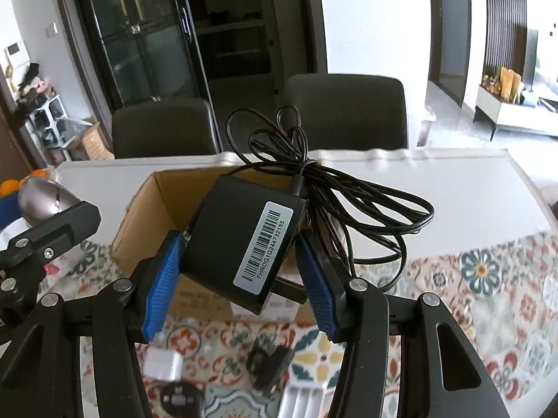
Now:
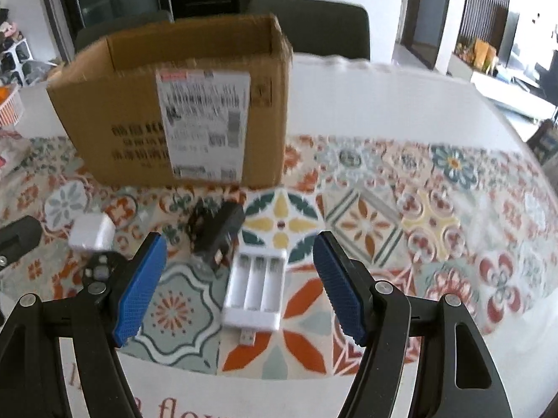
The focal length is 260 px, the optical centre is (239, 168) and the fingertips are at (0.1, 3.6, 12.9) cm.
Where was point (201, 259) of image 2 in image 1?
[261, 394]
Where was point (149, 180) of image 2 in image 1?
[210, 318]
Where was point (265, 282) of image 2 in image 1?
[308, 404]
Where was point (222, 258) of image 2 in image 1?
[275, 388]
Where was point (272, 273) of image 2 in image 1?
[314, 397]
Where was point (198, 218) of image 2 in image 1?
[256, 354]
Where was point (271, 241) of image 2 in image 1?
[315, 371]
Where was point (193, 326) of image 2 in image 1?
out of view
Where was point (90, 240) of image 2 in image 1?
[164, 373]
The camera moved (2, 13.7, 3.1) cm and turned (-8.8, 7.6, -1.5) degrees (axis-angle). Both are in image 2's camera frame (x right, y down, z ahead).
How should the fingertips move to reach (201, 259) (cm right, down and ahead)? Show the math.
Same point in image 1: (261, 394)
Lens distortion: too large to triangulate
Depth ≈ 21.0 cm
Right of the camera ≈ -3.3 cm
Down from the camera ≈ 7.8 cm
Offset = (right, down, depth) - fingertips = (-3.3, 7.8, 21.0) - (0.1, 3.6, 12.9) = (-3.4, 4.2, 8.1) cm
Between the fingers? no
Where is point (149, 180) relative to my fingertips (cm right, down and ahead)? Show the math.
Same point in image 1: (210, 318)
Lens distortion: too large to triangulate
Depth ≈ 29.1 cm
Right of the camera ≈ -10.5 cm
Down from the camera ≈ 1.4 cm
Offset = (right, down, depth) - fingertips = (-10.5, 1.4, 29.1) - (0.1, 3.6, 12.9) = (-10.6, -2.2, 16.2) cm
Between the fingers? no
